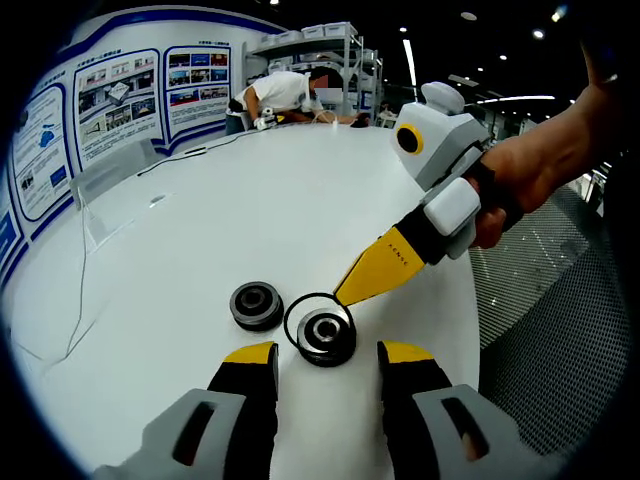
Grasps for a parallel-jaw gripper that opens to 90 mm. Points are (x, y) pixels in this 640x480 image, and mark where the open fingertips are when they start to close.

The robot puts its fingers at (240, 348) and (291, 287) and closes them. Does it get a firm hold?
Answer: Yes

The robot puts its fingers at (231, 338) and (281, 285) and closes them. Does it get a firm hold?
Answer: Yes

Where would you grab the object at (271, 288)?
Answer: [[223, 323], [294, 297]]

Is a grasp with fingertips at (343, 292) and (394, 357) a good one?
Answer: No

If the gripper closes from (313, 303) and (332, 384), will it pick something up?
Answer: Yes

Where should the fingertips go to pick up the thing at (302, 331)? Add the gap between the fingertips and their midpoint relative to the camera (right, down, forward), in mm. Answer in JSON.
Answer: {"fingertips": [[285, 336], [367, 338]], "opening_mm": 62, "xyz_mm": [1, 70, 149]}

